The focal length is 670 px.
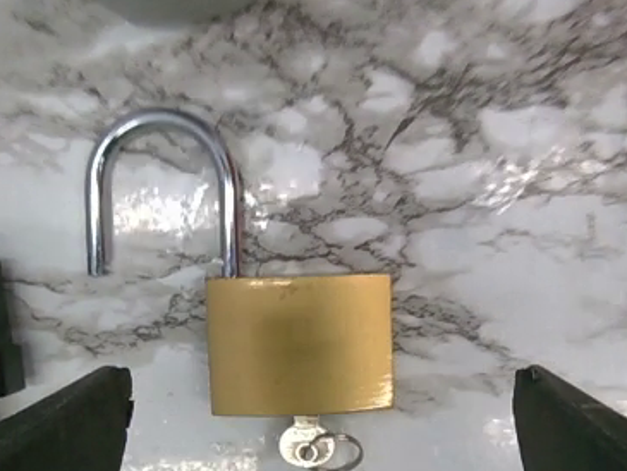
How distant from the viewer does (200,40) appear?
25.2 centimetres

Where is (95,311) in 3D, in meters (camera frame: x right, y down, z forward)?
(-0.081, 0.029, 0.253)

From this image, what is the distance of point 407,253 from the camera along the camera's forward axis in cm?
25.4

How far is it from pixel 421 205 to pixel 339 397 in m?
0.078

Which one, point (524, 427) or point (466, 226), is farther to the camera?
point (466, 226)

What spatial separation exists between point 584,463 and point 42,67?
0.226 m

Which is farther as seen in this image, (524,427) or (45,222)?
(45,222)

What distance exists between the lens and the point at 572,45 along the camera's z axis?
253mm

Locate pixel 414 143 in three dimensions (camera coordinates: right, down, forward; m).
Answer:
(0.038, -0.034, 0.253)

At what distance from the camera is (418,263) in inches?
9.99

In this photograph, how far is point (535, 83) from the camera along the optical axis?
25.3cm

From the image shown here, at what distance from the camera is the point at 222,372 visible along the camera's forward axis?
23.8cm

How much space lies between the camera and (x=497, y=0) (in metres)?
0.253

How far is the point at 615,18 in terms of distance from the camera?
253 mm

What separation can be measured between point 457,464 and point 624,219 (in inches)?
4.54

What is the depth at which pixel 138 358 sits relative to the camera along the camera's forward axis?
25.3 cm

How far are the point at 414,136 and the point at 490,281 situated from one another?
62 millimetres

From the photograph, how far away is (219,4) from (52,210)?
0.095 metres

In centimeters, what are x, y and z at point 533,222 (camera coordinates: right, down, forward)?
(8.4, -0.5, 25.4)

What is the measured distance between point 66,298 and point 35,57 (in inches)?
3.42
